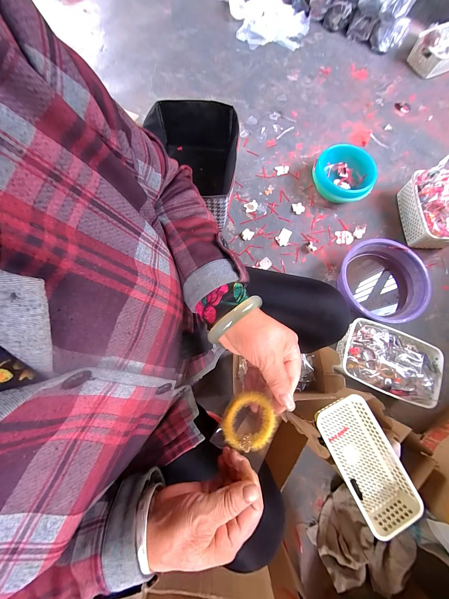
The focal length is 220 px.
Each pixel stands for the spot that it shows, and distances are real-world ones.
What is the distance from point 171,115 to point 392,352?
1.153 metres

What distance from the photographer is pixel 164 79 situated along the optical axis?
109.4 cm

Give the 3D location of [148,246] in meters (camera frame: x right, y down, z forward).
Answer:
(-0.070, -0.049, 0.204)

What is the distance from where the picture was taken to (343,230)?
34.83 inches

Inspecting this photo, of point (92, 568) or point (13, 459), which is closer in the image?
point (13, 459)

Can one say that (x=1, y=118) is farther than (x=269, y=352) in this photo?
No

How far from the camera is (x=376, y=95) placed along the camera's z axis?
1060 millimetres

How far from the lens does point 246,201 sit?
0.905 metres

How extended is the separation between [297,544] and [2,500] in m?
0.846

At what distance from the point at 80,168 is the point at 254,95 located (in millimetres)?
1290

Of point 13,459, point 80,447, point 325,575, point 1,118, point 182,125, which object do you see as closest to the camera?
point 1,118

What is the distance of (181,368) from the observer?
0.281 m

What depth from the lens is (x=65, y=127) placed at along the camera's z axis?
0.135 meters

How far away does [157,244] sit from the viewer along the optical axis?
0.213m

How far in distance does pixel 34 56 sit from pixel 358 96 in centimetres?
145.0

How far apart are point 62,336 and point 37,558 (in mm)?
161

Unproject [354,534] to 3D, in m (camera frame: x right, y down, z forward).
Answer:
(0.353, 0.638, 0.595)

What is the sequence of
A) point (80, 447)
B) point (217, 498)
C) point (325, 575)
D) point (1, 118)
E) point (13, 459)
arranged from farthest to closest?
1. point (325, 575)
2. point (217, 498)
3. point (80, 447)
4. point (13, 459)
5. point (1, 118)

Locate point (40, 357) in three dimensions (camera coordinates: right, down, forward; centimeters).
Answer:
(-10.2, 3.2, 12.2)

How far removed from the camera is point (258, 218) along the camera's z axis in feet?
2.911

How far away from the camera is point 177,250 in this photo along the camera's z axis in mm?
248

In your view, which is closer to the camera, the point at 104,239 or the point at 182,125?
the point at 104,239

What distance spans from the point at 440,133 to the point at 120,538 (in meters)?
1.722
